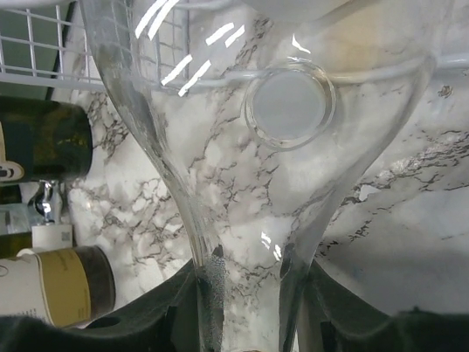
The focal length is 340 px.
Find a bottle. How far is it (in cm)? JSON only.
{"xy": [38, 139], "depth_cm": 28.4}
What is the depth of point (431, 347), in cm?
3.2
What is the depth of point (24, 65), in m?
0.329
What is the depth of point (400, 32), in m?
0.119
